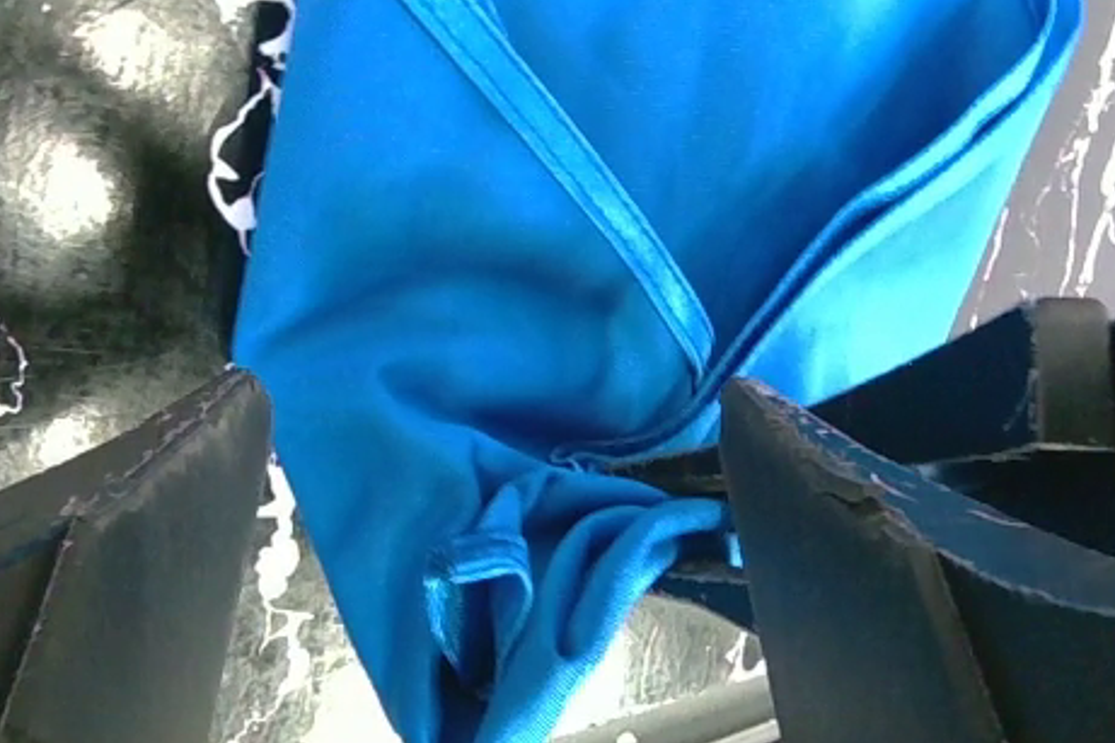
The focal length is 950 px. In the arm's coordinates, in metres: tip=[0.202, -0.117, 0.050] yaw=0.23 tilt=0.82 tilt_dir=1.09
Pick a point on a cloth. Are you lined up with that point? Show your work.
Cloth: pixel (683, 37)
Where the gripper would land if lowered vertically: (403, 344)
Offset right in the image ≈ 0.079 m
Offset up in the image ≈ 0.055 m
Image right, in the arm's axes = (cos(yaw), sin(yaw)) = (cos(0.23), sin(0.23)) = (0.974, 0.228)
Image up, in the arm's axes = (-sin(yaw), cos(yaw)) = (-0.228, 0.974)
Move = offset right · image right + offset up · image up = 0.079 · (0.974, 0.228) + 0.055 · (-0.228, 0.974) = (0.064, 0.072) m
Target = tip + move = (0.202, -0.117) + (0.064, 0.072) = (0.266, -0.045) m
Distance to move = √(0.064² + 0.072²) = 0.096 m
Lined up (within 0.02 m)? 0.096 ≥ 0.02, so no
